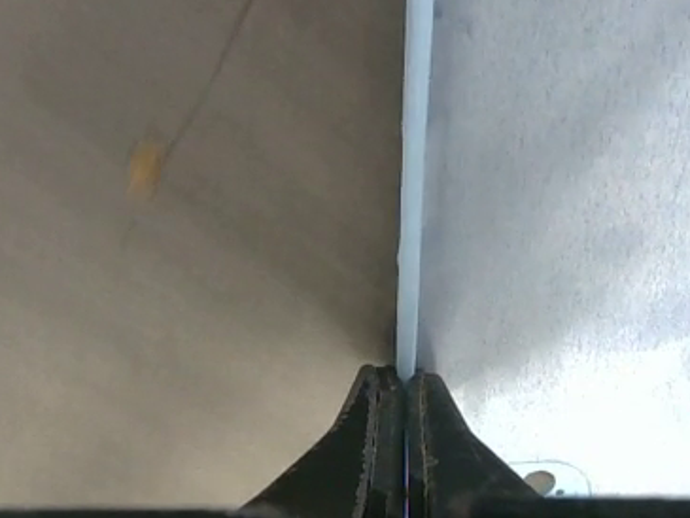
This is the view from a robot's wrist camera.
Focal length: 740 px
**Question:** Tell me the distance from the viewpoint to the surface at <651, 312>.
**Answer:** 5.8 inches

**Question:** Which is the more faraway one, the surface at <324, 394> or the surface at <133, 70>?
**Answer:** the surface at <324, 394>

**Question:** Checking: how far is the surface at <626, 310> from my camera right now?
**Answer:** 5.8 inches

